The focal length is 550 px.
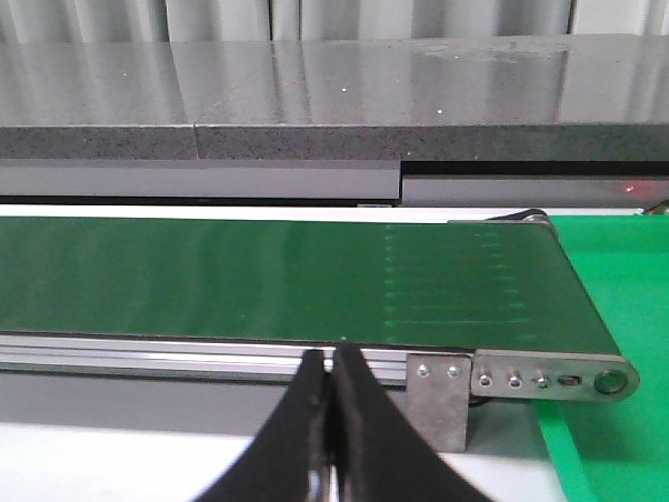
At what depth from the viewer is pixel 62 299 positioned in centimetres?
34.2

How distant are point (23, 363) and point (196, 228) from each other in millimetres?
152

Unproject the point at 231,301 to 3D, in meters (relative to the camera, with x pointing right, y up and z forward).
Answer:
(-0.063, -0.031, 0.335)

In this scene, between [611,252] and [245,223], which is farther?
[611,252]

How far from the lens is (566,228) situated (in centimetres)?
50.3

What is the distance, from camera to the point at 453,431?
312 mm

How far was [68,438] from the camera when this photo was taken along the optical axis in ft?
1.097

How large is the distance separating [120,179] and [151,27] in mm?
681

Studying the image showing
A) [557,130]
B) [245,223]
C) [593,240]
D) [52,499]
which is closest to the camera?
[52,499]

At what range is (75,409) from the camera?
1.168ft

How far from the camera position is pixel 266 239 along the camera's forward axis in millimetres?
405

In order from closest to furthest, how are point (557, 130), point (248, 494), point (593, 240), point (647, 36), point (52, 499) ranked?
point (248, 494) < point (52, 499) < point (593, 240) < point (557, 130) < point (647, 36)

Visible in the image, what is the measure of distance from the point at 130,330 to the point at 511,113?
1.496ft

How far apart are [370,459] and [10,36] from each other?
1461mm

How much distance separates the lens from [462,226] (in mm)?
417

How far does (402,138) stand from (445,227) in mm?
184

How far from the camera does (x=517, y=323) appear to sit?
30.9 centimetres

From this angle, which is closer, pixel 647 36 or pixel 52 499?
pixel 52 499

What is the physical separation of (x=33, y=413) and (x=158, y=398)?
0.077m

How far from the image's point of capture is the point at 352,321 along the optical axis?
1.034ft

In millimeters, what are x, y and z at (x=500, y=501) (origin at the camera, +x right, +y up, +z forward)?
(87, -131, 293)

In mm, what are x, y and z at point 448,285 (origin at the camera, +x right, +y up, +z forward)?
(72, -22, 346)

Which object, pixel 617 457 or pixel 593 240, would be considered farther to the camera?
pixel 593 240
